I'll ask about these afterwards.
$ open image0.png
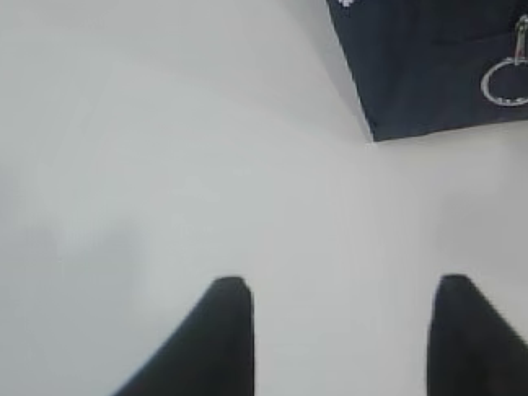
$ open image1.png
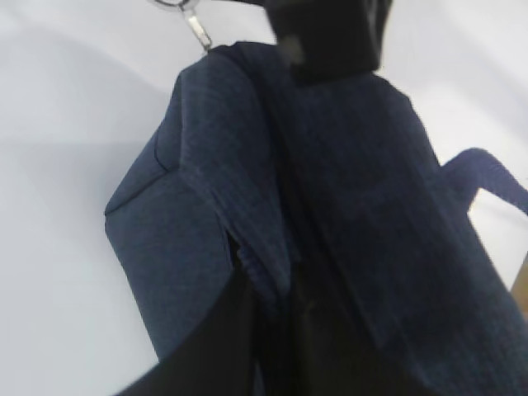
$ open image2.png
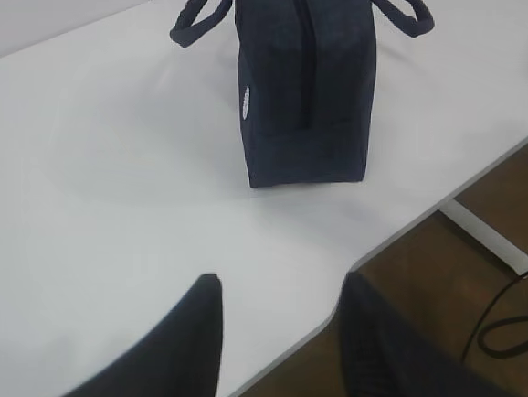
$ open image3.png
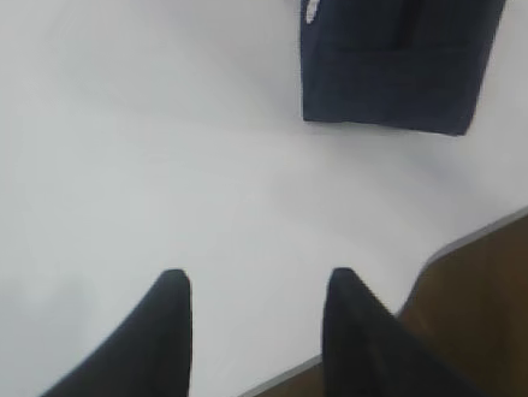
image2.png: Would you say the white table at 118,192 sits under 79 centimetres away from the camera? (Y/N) Y
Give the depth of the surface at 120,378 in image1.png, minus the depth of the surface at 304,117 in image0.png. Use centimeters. -17.7 centimetres
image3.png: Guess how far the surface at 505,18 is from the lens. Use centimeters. approx. 53.4 centimetres
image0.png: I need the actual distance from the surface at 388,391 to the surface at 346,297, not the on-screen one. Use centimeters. approx. 4.8 centimetres
